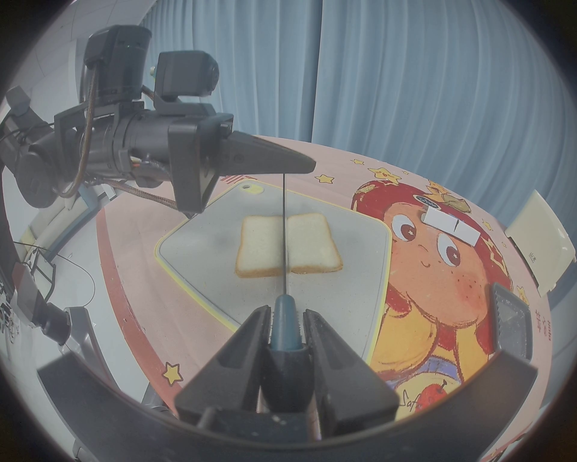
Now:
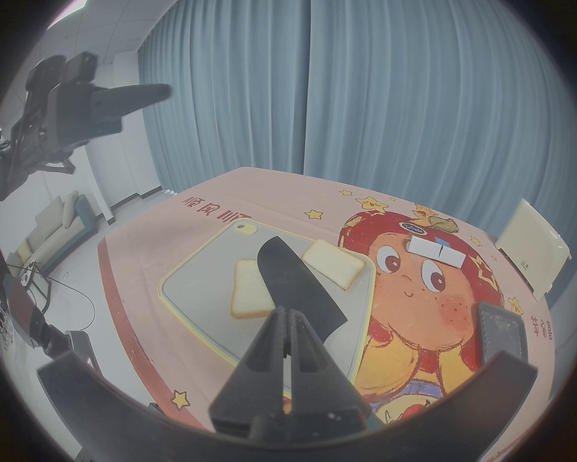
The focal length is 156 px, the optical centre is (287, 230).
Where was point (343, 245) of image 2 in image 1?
[356, 209]
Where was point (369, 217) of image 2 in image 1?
[382, 186]
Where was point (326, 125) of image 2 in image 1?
[337, 96]
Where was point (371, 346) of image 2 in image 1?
[389, 316]
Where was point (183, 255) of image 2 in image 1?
[184, 216]
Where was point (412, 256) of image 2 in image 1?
[427, 228]
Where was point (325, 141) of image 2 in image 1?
[335, 113]
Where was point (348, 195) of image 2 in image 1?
[360, 164]
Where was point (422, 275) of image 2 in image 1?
[438, 247]
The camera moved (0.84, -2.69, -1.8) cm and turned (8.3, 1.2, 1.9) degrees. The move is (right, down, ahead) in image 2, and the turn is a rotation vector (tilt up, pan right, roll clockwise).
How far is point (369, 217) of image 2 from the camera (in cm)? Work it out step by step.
Match in image 1: (382, 186)
Lens distortion: too large to triangulate
Estimated depth: about 31.7 cm
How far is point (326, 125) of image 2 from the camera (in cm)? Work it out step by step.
Match in image 1: (337, 96)
Lens distortion: too large to triangulate
Estimated depth: about 78.7 cm
